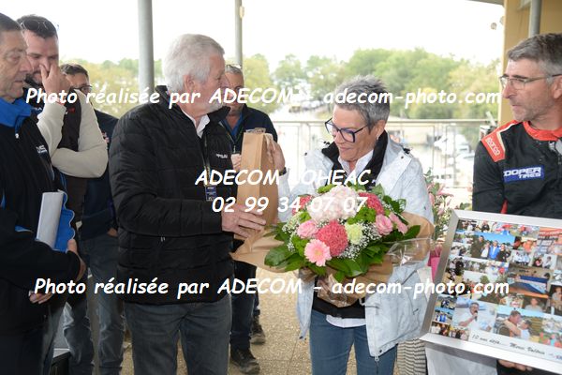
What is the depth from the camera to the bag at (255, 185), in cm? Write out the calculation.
Opposite edges: (265, 132), (265, 226)
True size parallel to the image plane ≈ 28.1 cm
Size in the image = 226 - 132 = 94 px
Focal length ≈ 780 px
Depth = focal length * true size / size in the image = 780 * 28.1 / 94 = 233.2 cm
